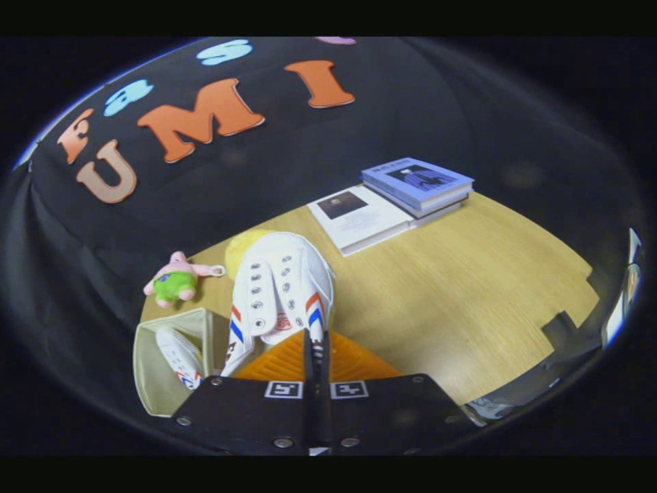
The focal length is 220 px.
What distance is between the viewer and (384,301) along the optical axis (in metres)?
0.35

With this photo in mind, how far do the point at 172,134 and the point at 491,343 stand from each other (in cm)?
96.6

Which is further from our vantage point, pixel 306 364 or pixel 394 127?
pixel 394 127

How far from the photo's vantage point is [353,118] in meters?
0.66

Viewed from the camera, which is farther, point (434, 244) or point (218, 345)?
point (434, 244)

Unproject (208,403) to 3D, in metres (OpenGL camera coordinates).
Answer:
(-0.041, -0.062, -0.050)

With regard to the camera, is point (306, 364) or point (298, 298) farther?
point (298, 298)

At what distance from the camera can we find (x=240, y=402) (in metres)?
0.05

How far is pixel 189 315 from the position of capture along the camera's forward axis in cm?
24.6

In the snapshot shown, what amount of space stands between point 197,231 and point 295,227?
43.3 cm

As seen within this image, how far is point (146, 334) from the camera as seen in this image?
25.2 centimetres

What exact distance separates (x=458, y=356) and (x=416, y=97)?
3.128 ft

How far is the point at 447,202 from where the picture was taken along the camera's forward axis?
43.2 centimetres

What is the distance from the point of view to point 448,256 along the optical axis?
0.38 m

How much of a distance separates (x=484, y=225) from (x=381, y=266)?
25.4 cm

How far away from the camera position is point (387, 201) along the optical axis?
0.54 metres

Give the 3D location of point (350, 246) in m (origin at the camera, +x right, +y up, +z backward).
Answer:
(0.045, 0.001, -0.461)
